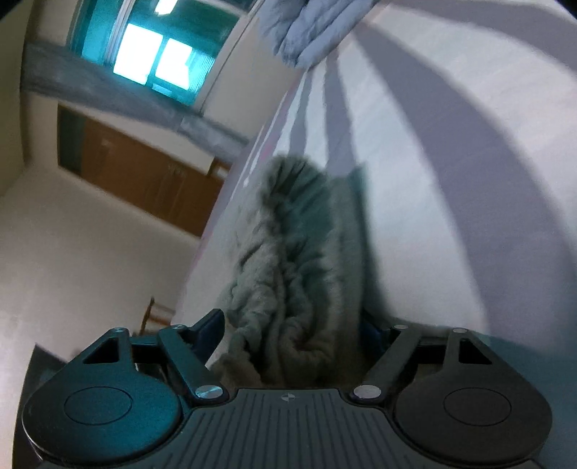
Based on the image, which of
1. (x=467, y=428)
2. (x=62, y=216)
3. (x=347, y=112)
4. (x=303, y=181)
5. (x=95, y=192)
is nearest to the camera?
(x=467, y=428)

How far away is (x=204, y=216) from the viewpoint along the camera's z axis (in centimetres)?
232.3

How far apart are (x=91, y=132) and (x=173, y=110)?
887mm

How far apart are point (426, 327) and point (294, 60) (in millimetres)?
774

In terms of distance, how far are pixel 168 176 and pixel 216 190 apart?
0.437m

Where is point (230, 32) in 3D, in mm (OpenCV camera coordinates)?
(-375, -1326, 1213)

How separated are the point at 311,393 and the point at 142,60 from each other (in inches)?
84.00

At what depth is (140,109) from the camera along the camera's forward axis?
4.720 feet

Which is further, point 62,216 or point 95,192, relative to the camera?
point 95,192

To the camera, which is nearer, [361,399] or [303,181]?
[361,399]

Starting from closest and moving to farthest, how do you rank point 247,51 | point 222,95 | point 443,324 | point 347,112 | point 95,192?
1. point 443,324
2. point 347,112
3. point 247,51
4. point 222,95
5. point 95,192

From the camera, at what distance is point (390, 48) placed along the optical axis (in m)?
0.227

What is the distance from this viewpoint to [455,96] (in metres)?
0.117

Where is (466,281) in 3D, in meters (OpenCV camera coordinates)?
(0.064, 0.012, 0.082)

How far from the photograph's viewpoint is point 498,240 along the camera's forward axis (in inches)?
2.95

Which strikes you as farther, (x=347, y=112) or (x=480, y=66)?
(x=347, y=112)

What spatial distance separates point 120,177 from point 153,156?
0.474m

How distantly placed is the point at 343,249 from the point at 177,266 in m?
2.517

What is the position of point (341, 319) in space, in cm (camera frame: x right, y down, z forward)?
(2.2, 3.1, 11.2)

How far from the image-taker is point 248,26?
1.160 m

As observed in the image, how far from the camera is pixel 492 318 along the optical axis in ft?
0.220

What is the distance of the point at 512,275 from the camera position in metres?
0.065

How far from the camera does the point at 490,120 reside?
0.090 meters
